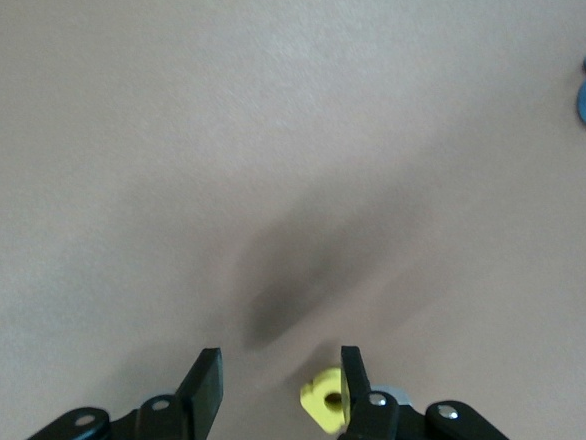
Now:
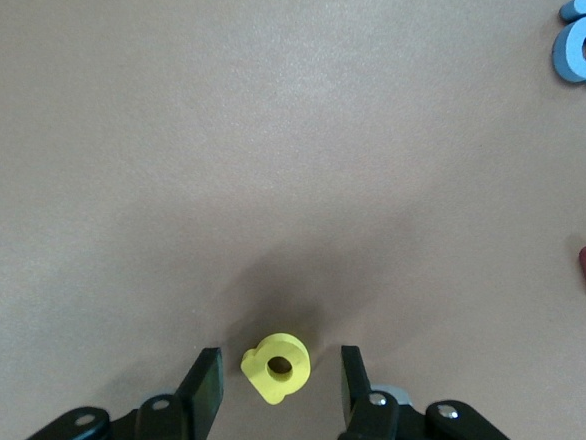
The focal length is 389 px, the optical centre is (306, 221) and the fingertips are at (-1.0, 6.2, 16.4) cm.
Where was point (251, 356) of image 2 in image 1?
[309, 393]
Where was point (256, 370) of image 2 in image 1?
[315, 405]
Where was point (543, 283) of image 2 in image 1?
[566, 305]
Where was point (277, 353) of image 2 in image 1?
[332, 389]
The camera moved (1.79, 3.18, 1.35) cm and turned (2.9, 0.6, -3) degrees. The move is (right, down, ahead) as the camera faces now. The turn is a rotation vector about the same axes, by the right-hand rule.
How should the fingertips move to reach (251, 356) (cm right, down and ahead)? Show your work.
Match in image 1: (309, 393)
Lens distortion: small
Without the rotation = (309, 393) rotated by (-2.9, -0.6, 3) degrees = (295, 417)
Parallax in y = 417 - 356 = 61 px
Pixels from centre = 417 - 221 = 196 px
Depth = (focal length * move down - pixels from centre * move ahead) / parallax = (389 * 3.18 - 196 * 1.35) / 61 = (1237.02 - 264.6) / 61 = 972.42 / 61 = 15.9 cm
Right of the camera = (x - centre x) * depth / focal length = (251 - 306) * 15.9 / 389 = -2.2 cm
Down from the camera = (y - centre y) * depth / focal length = (356 - 221) * 15.9 / 389 = 5.5 cm
From the fingertips = (right, down, depth) - fingertips = (-2.2, 5.5, 15.9) - (-1.0, 6.2, 16.4) = (-1.2, -0.7, -0.5) cm
Would the fingertips close on that exact spot? yes
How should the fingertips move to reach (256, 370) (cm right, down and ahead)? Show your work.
Match in image 1: (315, 405)
Lens distortion: small
Without the rotation = (315, 405) rotated by (-2.9, -0.6, 3) degrees = (301, 430)
Parallax in y = 430 - 370 = 60 px
Pixels from centre = 430 - 221 = 209 px
Depth = (focal length * move down - pixels from centre * move ahead) / parallax = (389 * 3.18 - 209 * 1.35) / 60 = (1237.02 - 282.15) / 60 = 954.87 / 60 = 15.9 cm
Right of the camera = (x - centre x) * depth / focal length = (256 - 306) * 15.9 / 389 = -2.0 cm
Down from the camera = (y - centre y) * depth / focal length = (370 - 221) * 15.9 / 389 = 6.1 cm
From the fingertips = (right, down, depth) - fingertips = (-2.0, 6.1, 15.9) - (-1.0, 6.2, 16.4) = (-1.0, -0.1, -0.5) cm
Would the fingertips close on that exact spot? yes
